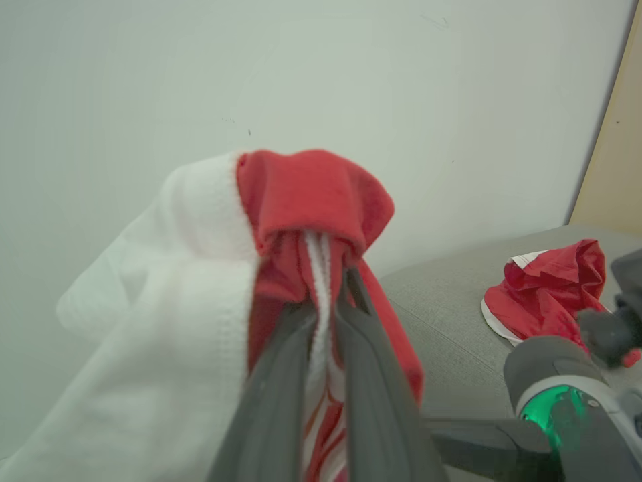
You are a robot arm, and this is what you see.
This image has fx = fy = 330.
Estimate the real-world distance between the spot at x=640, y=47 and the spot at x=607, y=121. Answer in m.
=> 0.227 meters
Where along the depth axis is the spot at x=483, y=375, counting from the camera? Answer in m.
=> 0.460 meters
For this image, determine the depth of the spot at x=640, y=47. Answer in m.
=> 0.958 meters
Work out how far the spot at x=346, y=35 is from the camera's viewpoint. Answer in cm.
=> 59.6 centimeters
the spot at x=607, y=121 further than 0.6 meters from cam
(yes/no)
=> yes
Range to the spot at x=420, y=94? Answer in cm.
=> 72.9 centimeters
